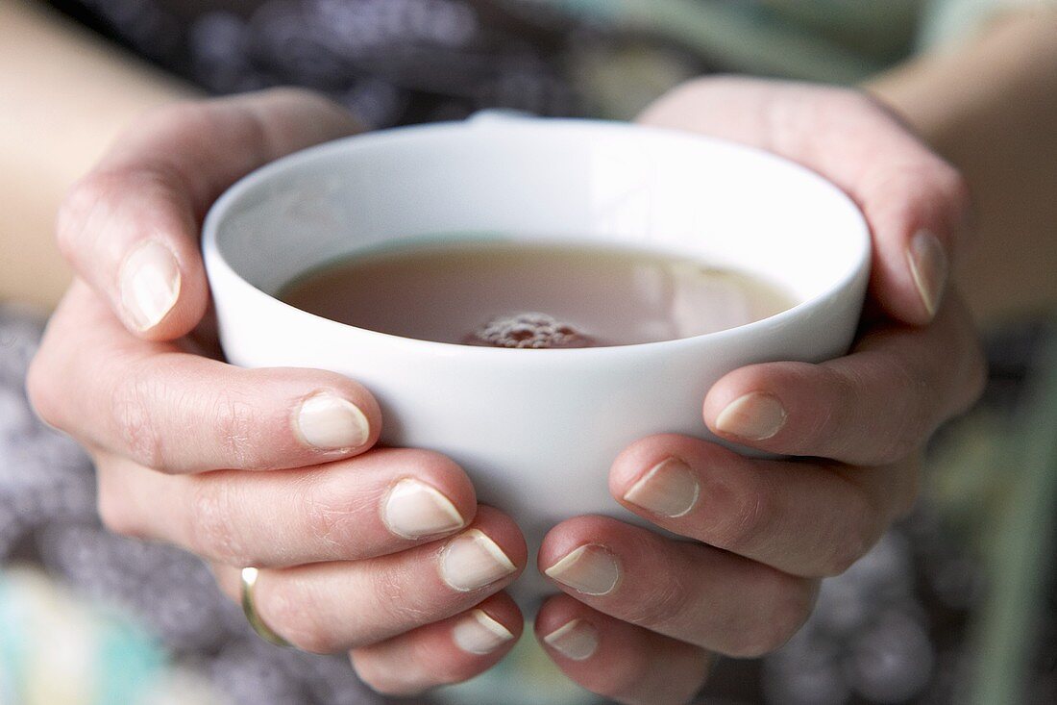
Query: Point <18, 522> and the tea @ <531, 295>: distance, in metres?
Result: 0.172 metres.
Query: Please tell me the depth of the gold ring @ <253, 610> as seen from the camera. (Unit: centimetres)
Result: 27.1 centimetres.
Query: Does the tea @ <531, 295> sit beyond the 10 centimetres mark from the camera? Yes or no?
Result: Yes.
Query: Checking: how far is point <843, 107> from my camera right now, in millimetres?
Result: 303 millimetres.
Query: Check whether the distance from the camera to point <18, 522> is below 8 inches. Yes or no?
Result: No.
